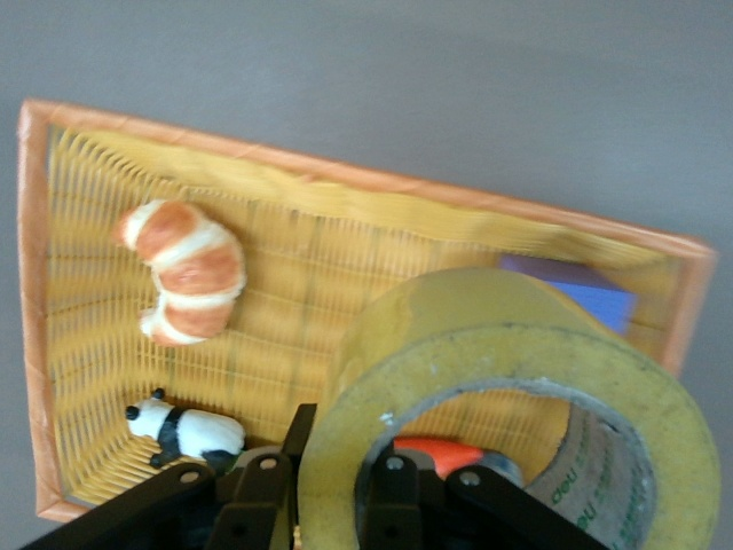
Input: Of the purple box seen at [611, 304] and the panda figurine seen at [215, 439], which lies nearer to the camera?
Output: The purple box.
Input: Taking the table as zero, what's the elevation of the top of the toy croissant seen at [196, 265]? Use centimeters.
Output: 5.4 centimeters.
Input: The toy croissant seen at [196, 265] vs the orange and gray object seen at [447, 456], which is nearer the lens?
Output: The toy croissant.
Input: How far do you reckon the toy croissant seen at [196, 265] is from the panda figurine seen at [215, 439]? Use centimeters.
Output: 13.8 centimeters.
